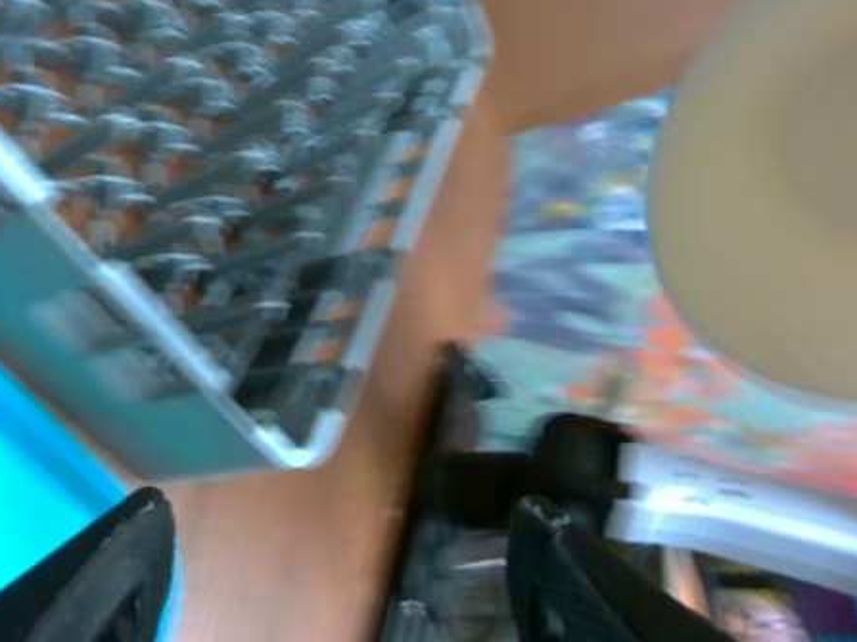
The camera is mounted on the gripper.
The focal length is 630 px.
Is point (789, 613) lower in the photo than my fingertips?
yes

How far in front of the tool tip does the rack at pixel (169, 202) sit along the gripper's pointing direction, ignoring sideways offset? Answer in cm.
26.8cm

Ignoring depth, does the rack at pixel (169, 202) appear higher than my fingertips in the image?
yes

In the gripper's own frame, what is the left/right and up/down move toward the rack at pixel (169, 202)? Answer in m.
0.098m to the left / 0.033m down

